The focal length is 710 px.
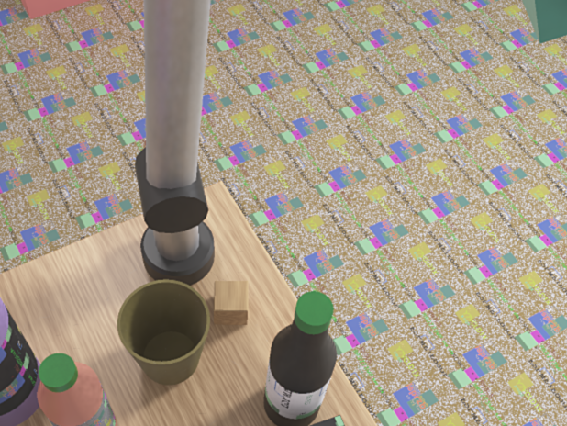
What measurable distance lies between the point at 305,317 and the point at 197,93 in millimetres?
203

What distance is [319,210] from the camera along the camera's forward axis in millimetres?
2019

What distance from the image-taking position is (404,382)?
175.6 cm

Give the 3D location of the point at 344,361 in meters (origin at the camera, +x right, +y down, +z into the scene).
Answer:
(0.153, 0.371, 1.775)

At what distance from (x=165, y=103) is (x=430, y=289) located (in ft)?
4.72

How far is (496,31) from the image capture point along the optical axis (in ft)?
8.10

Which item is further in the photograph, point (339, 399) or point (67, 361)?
point (339, 399)

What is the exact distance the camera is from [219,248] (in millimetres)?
849

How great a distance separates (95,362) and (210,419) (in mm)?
140

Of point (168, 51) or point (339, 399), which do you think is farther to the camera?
point (339, 399)

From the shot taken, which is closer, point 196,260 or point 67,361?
point 67,361

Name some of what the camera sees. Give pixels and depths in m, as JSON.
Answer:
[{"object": "bottle", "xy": [76, 404], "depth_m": 0.601}]

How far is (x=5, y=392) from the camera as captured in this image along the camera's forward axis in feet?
2.14

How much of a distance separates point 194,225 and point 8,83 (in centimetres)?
171.6

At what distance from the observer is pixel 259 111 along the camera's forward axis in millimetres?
2205

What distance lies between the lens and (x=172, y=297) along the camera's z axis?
73.2 centimetres

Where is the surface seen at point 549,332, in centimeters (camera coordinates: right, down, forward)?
(68.7, 31.0, 185.9)

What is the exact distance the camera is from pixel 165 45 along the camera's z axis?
53.3 cm
